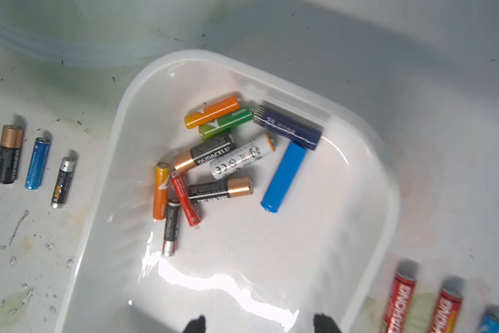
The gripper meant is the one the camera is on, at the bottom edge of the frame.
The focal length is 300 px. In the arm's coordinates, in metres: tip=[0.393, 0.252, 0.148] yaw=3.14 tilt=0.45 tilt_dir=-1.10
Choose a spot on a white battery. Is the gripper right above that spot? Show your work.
White battery: pixel (258, 147)
Going straight down, the gripper lands at: (289, 213)
Error right in the picture ≈ -0.022 m
Error up in the picture ≈ 0.046 m
Picture right, in the arm's axes = (cos(yaw), sin(yaw)) = (cos(3.14), sin(3.14)) = (-1.000, 0.002)
Picture up, in the arm's axes = (-sin(yaw), cos(yaw)) = (-0.002, -1.000)
Move = error right × picture right + error up × picture up = -0.022 × (-1.000, 0.002) + 0.046 × (-0.002, -1.000) = (0.022, -0.046) m
Target = tip + move = (0.393, 0.252) + (0.022, -0.046) = (0.415, 0.206) m
Distance to move = √(0.022² + (-0.046)²) = 0.051 m
Lined up (within 0.02 m)? 0.051 ≥ 0.02, so no
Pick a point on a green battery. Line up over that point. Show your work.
Green battery: pixel (240, 115)
Going straight down, the gripper lands at: (289, 213)
Error right in the picture ≈ -0.035 m
Error up in the picture ≈ 0.068 m
Picture right, in the arm's axes = (cos(yaw), sin(yaw)) = (cos(3.14), sin(3.14)) = (-1.000, 0.002)
Picture up, in the arm's axes = (-sin(yaw), cos(yaw)) = (-0.002, -1.000)
Move = error right × picture right + error up × picture up = -0.035 × (-1.000, 0.002) + 0.068 × (-0.002, -1.000) = (0.035, -0.068) m
Target = tip + move = (0.393, 0.252) + (0.035, -0.068) = (0.428, 0.184) m
Distance to move = √(0.035² + (-0.068)²) = 0.076 m
Already lined up (within 0.02 m)? 0.076 ≥ 0.02, so no
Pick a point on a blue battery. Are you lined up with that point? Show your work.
Blue battery: pixel (491, 324)
Going straight down, the gripper lands at: (289, 213)
Error right in the picture ≈ 0.134 m
Error up in the picture ≈ -0.062 m
Picture right, in the arm's axes = (cos(yaw), sin(yaw)) = (cos(3.14), sin(3.14)) = (-1.000, 0.002)
Picture up, in the arm's axes = (-sin(yaw), cos(yaw)) = (-0.002, -1.000)
Move = error right × picture right + error up × picture up = 0.134 × (-1.000, 0.002) + (-0.062) × (-0.002, -1.000) = (-0.134, 0.062) m
Target = tip + move = (0.393, 0.252) + (-0.134, 0.062) = (0.259, 0.314) m
Distance to move = √((-0.134)² + 0.062²) = 0.148 m
Lined up (within 0.02 m)? 0.148 ≥ 0.02, so no
